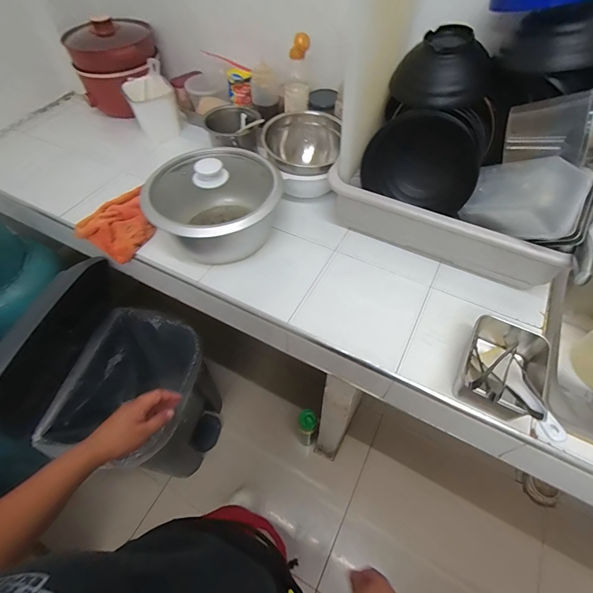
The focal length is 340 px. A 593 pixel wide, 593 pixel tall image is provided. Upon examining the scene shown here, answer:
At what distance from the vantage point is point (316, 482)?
1.250m

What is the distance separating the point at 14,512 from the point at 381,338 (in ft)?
1.803

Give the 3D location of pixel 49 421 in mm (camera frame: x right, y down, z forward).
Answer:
(-613, 311, 843)

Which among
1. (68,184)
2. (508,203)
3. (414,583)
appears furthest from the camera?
(68,184)

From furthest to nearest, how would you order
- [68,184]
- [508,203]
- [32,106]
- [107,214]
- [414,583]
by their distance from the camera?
[68,184]
[32,106]
[414,583]
[107,214]
[508,203]

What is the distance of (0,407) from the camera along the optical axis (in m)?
0.812

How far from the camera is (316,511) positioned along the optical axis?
1185 mm

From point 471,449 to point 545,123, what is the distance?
42.88 inches

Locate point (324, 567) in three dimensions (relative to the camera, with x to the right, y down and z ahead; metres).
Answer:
(0.088, 0.852, 1.065)

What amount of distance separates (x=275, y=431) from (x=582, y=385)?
1010mm

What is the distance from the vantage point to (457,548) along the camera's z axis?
3.453 feet

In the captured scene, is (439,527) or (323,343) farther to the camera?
(439,527)

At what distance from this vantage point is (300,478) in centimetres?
127.0

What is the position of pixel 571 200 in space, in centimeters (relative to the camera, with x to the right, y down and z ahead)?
(38.6, -13.5, 47.7)

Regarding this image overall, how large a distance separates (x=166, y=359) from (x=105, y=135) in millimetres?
743

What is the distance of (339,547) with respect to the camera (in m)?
1.097

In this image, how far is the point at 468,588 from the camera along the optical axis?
100.7cm

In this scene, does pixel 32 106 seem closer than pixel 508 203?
No

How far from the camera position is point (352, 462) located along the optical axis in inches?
49.12

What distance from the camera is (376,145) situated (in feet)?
1.886

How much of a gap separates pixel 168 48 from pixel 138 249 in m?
0.584

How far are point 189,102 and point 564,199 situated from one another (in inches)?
35.64

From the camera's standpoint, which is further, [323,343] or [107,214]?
[107,214]
